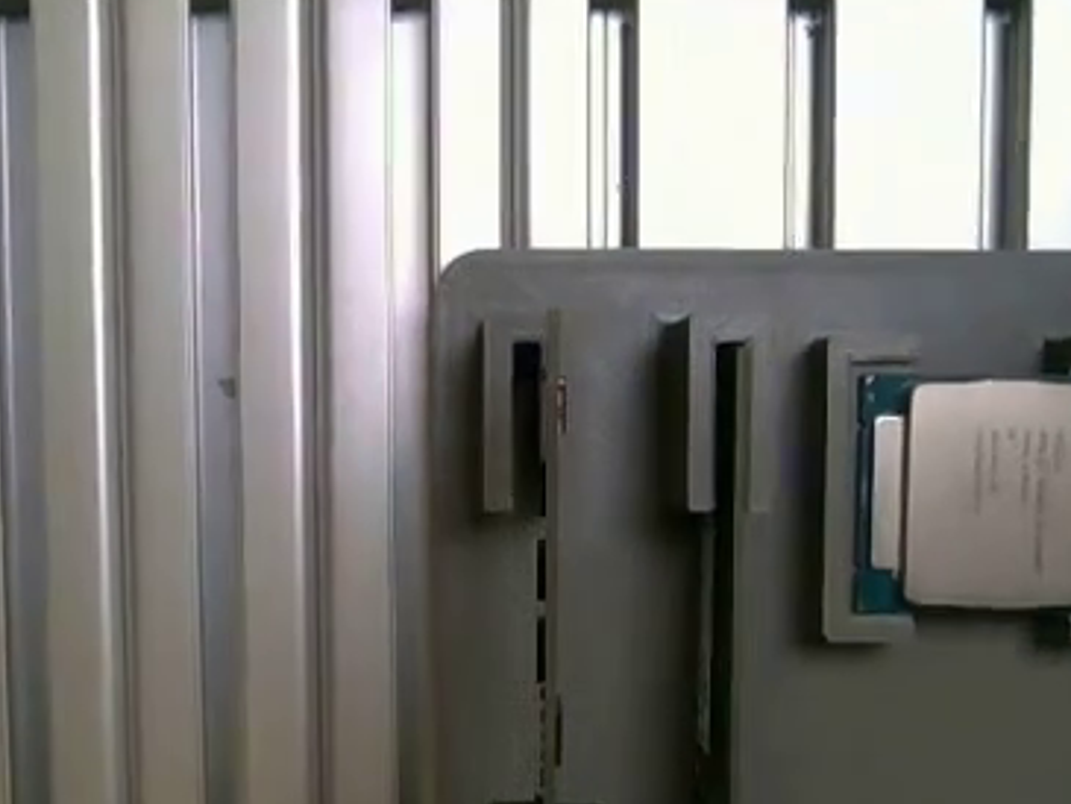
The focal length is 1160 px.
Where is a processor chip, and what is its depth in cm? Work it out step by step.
Pixel: (1010, 456)
Edge pixels: (1006, 382), (1006, 608)
Size in pixels = 608 - 382 = 226 px
Real size ≈ 4.2 cm
Depth = focal length × real size / size in pixels = 1160 × 4.2 / 226 = 21.6 cm
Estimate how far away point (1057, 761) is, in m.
0.231
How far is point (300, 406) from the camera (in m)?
0.236
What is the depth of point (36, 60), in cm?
23.1
